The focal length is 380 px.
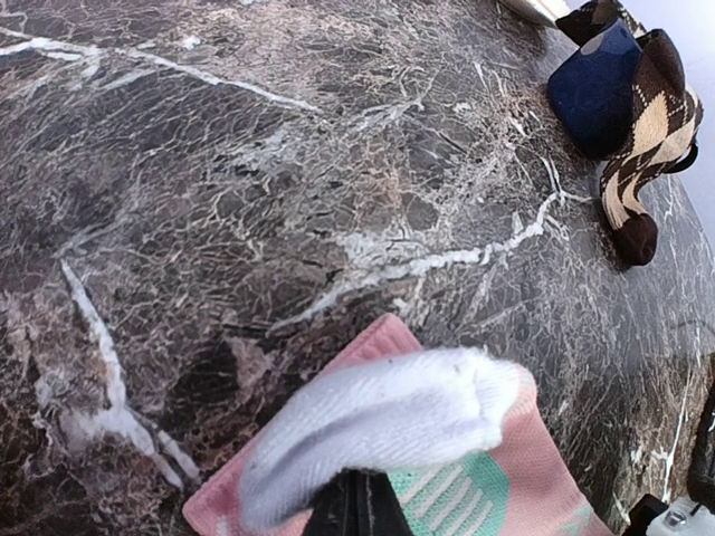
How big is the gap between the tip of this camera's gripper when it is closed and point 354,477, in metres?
0.017

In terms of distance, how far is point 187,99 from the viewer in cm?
12.0

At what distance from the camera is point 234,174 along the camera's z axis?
0.119 metres

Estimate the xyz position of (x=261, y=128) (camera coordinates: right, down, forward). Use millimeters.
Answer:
(-31, -50, 129)

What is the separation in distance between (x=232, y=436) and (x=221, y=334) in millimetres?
29

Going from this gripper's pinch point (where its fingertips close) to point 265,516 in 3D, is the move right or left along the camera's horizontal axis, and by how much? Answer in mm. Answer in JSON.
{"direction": "left", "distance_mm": 22}

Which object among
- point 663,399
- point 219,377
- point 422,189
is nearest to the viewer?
point 219,377

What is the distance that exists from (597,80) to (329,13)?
0.181 metres

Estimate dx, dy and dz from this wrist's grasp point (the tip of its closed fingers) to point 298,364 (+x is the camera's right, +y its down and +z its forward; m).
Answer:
(-0.016, -0.024, 0.019)

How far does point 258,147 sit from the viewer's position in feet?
0.414

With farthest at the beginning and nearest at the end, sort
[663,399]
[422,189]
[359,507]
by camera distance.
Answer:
1. [663,399]
2. [422,189]
3. [359,507]

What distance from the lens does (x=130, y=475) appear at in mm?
80

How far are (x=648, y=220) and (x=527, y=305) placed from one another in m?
0.145

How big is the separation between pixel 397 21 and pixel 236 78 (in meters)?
0.117

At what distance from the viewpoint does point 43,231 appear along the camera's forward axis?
0.087m

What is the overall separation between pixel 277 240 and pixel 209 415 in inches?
2.23

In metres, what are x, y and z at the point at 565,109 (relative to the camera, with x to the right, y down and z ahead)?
(0.157, -0.115, 0.230)

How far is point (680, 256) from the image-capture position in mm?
296

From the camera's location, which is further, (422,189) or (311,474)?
(422,189)

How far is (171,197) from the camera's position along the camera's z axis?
0.108 m

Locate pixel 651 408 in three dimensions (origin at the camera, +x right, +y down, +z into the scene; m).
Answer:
(0.204, 0.093, 0.190)

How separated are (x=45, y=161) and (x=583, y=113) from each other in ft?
0.984

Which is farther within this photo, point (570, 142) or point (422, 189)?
point (570, 142)

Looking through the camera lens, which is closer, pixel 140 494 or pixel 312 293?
pixel 140 494

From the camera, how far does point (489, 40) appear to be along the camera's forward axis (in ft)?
0.773

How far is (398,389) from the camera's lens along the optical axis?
89 mm

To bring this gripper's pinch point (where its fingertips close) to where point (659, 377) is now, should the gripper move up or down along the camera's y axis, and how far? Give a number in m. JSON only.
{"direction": "down", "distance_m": 0.026}
